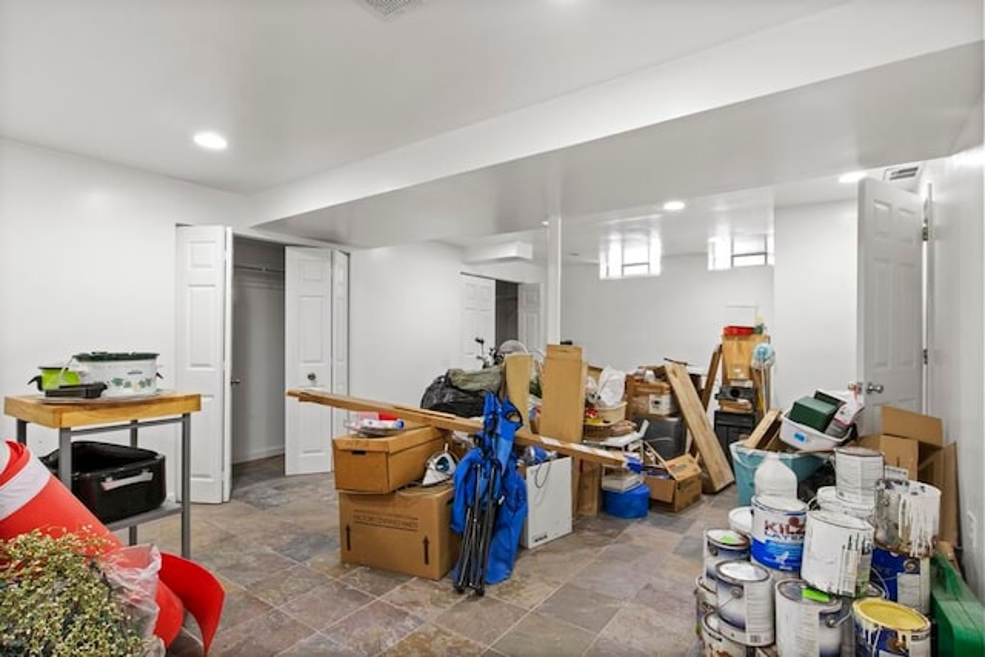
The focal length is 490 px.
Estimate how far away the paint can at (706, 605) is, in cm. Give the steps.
Endpoints: (698, 575), (700, 634)
Actual size: about 23.5 cm
Size in pixels = sqrt((700 - 698)^2 + (634 - 575)^2) = 59 px
Distance from the camera = focal length * actual size / size in pixels = 490 * 23.5 / 59 = 195.2 cm
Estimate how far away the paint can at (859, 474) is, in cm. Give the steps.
Endpoints: (866, 448), (866, 501)
Actual size: about 22.7 cm
Size in pixels = 501 - 448 = 53 px
Distance from the camera = focal length * actual size / size in pixels = 490 * 22.7 / 53 = 209.9 cm
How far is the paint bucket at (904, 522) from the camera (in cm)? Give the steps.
Endpoints: (910, 479), (910, 555)
Actual size: about 27.8 cm
Size in pixels = 555 - 479 = 76 px
Distance from the camera = focal length * actual size / size in pixels = 490 * 27.8 / 76 = 179.2 cm
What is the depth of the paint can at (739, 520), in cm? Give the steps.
Endpoints: (748, 506), (748, 537)
Actual size: about 13.6 cm
Size in pixels = 537 - 506 = 31 px
Distance from the camera = focal length * actual size / size in pixels = 490 * 13.6 / 31 = 215.0 cm
